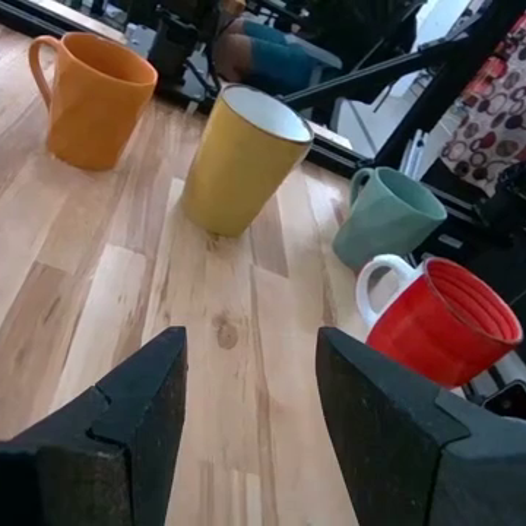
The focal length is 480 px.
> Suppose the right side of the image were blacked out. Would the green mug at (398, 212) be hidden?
yes
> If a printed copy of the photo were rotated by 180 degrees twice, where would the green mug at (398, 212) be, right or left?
right
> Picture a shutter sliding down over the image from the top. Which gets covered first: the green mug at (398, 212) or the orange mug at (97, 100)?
the orange mug
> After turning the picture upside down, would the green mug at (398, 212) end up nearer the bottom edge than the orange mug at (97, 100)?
no
